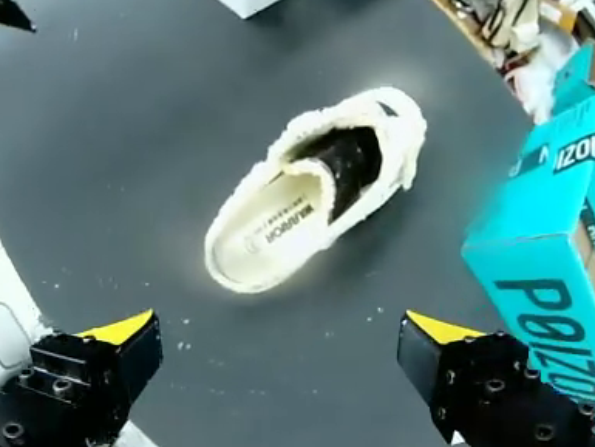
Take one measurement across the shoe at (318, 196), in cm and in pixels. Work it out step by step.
Actual span ≈ 8.2 cm
Opposite edges: (276, 139), (344, 231)
Span in pixels = √((344 - 276)² + (231 - 139)²) = 114 px
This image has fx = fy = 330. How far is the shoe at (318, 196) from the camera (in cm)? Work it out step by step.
Distance from the camera = focal length × actual span / span in pixels = 330 × 8.2 / 114 = 23.7 cm
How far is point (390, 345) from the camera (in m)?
0.301
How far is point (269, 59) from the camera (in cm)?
34.4
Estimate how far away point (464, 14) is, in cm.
129.1
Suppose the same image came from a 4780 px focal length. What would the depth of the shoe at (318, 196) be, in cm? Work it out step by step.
Distance from the camera = focal length × actual span / span in pixels = 4780 × 8.2 / 114 = 343.8 cm
